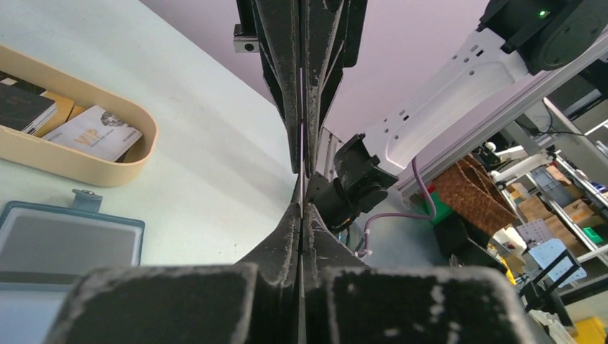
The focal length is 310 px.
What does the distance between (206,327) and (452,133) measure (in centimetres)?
78.6

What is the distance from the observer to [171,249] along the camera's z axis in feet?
1.023

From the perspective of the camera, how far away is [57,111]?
1.008 feet

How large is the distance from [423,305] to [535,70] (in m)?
0.399

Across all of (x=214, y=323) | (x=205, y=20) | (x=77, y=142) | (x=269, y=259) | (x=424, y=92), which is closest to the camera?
(x=214, y=323)

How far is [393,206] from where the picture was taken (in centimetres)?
72.1

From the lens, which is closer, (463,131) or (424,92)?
(424,92)

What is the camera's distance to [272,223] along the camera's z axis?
435 mm

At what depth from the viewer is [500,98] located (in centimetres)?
67.0

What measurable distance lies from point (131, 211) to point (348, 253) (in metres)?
0.294

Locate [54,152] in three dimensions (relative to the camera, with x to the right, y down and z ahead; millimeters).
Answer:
(-215, -18, 261)

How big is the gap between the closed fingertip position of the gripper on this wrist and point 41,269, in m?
0.217

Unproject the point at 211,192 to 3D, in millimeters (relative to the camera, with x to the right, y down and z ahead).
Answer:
(-122, 25, 397)

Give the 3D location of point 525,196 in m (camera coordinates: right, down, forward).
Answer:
(2.682, 0.280, 3.727)

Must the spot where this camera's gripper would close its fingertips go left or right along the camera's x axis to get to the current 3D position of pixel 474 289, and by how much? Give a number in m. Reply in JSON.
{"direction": "right", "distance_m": 0.019}

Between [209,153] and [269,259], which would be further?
[209,153]

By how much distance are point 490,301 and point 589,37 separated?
15.94 inches

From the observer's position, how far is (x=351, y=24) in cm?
17.5

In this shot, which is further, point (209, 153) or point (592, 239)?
point (592, 239)

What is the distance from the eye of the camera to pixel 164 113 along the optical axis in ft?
1.429

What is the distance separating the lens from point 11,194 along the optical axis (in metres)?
0.254

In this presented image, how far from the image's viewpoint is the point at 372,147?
417 mm

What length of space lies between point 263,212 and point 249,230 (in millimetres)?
45

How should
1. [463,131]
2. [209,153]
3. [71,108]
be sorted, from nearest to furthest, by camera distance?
[71,108] → [209,153] → [463,131]

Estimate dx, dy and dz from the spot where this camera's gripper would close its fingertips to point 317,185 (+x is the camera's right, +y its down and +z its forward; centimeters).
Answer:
(2.2, 0.5, 40.2)

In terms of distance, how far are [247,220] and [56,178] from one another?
0.207 m

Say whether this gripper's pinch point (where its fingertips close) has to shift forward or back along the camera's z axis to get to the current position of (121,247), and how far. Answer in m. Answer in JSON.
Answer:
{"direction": "forward", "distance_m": 0.124}
